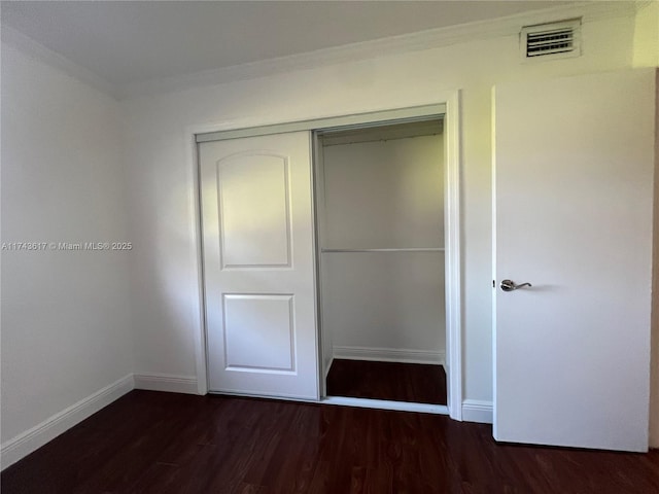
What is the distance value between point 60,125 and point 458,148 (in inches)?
102

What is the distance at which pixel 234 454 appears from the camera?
1.59m

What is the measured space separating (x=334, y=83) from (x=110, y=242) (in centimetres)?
206

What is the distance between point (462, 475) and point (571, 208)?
4.95 ft

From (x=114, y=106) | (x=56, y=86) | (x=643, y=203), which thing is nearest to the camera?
(x=643, y=203)

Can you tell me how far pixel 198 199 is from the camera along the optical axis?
2143 mm

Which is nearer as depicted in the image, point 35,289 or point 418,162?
point 35,289

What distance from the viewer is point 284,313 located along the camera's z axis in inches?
82.0

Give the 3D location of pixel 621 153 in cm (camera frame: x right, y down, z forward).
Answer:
(152, -48, 145)

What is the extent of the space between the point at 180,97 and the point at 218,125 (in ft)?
1.32

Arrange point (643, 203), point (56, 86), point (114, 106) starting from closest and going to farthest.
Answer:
point (643, 203) < point (56, 86) < point (114, 106)

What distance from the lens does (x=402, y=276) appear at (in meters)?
2.74

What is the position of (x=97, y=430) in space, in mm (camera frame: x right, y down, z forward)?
(-1528, 1209, 1832)

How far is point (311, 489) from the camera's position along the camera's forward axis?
135 centimetres

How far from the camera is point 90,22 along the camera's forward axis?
1544 millimetres

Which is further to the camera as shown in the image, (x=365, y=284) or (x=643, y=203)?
(x=365, y=284)

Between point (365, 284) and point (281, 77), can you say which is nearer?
point (281, 77)

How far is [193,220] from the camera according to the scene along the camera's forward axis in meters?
2.13

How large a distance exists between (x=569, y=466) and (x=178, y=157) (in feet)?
10.2

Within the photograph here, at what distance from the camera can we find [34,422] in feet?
5.46

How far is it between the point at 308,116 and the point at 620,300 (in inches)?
82.9

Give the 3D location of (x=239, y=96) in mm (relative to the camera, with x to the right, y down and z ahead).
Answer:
(-656, -1098, 2027)

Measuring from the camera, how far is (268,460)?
1.54m
